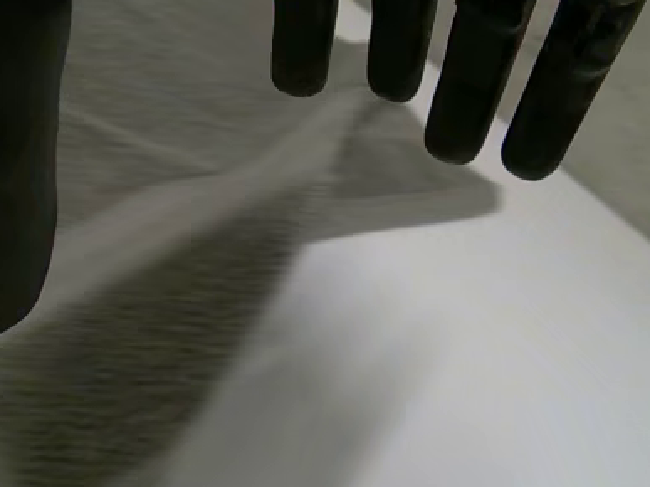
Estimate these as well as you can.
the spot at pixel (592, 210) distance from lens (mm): 589
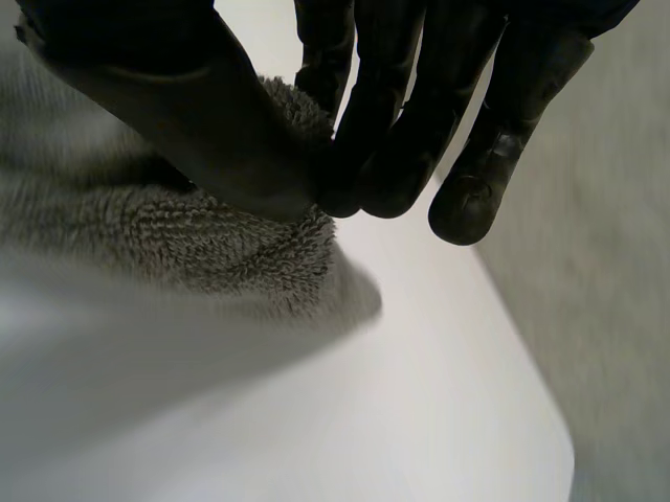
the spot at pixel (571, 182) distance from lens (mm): 538
